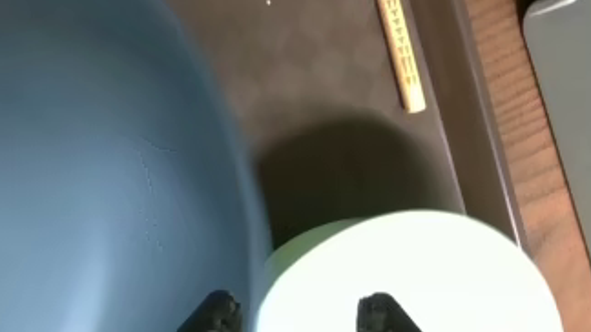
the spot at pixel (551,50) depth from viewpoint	9.3 inches
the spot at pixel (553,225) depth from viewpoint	10.3 inches
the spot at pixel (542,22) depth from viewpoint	9.2 inches
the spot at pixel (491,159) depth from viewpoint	9.4 inches
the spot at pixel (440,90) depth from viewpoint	9.1 inches
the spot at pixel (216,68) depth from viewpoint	7.9 inches
